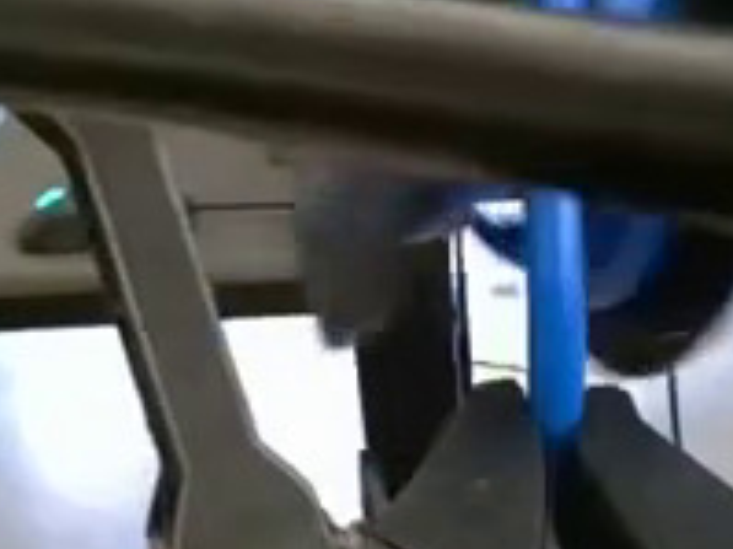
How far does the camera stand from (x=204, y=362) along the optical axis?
0.521 metres

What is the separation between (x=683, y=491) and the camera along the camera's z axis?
0.081m

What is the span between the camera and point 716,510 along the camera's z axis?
3.06 inches

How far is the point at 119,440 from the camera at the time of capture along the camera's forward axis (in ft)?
7.403

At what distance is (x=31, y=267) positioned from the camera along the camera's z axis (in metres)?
0.833

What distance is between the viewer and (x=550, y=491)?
3.50 inches

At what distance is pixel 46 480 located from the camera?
2161 millimetres

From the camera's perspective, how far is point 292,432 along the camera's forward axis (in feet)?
7.129

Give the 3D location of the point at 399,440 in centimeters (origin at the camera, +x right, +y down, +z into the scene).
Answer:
(2.5, 11.7, 84.6)

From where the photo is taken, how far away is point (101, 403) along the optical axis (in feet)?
7.846

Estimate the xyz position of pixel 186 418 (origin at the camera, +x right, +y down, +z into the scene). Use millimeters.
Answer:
(-76, 61, 518)

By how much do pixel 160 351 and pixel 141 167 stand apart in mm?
79

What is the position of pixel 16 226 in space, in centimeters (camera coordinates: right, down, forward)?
(-25.9, -3.7, 90.0)

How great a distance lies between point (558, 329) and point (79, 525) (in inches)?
80.31
